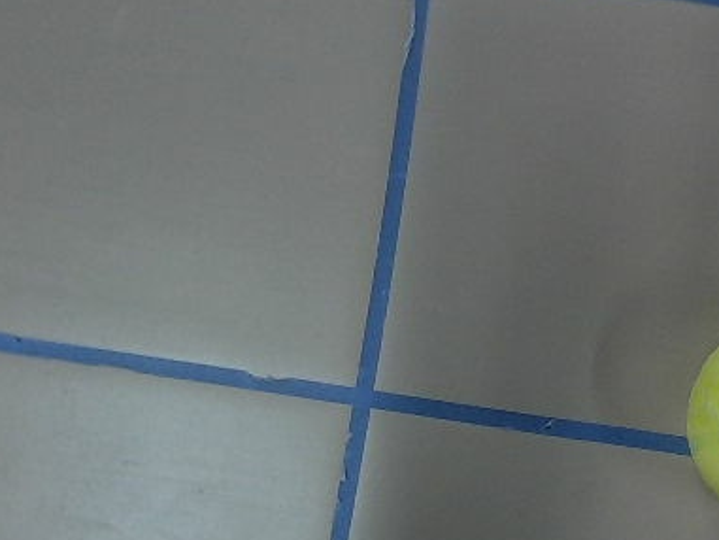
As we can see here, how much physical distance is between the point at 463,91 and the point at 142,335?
0.215 m

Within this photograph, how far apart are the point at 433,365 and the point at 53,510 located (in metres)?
0.219

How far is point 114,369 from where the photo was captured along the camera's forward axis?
0.468 meters

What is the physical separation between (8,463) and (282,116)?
0.780 feet

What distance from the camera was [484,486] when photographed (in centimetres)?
46.3

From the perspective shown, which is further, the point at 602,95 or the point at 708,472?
the point at 602,95

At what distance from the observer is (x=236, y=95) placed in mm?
475

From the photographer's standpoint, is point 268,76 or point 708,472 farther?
point 268,76

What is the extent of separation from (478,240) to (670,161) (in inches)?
4.32

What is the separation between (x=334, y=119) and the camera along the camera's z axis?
47.3cm

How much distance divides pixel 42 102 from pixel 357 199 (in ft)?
0.576

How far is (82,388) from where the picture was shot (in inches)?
18.40

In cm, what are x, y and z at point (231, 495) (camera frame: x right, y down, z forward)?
(-6.9, 12.2, 46.4)

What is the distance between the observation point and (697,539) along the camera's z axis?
46.1 centimetres

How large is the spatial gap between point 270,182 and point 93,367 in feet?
0.452

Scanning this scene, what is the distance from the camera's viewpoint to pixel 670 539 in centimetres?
46.1

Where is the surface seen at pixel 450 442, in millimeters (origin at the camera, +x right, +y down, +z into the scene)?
(49, 93, 464)

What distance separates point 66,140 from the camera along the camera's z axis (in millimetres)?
474

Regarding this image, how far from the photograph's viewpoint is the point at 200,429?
46.6 centimetres

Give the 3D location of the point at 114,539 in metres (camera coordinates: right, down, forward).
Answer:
(-0.133, 0.145, 0.463)
